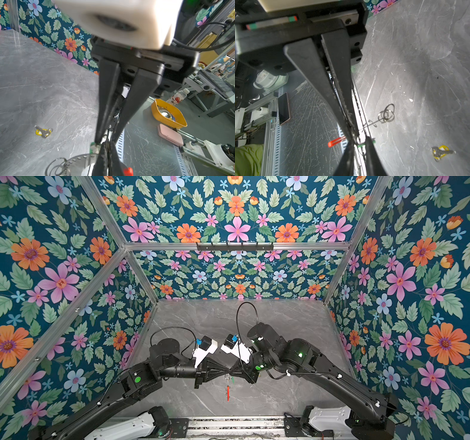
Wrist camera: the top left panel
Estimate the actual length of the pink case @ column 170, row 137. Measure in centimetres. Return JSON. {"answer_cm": 17.6}
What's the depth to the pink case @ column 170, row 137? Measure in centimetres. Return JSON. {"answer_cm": 58.5}
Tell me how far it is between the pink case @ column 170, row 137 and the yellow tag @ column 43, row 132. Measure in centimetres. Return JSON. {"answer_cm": 64.6}
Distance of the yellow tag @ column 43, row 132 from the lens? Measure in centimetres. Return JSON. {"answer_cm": 35.5}
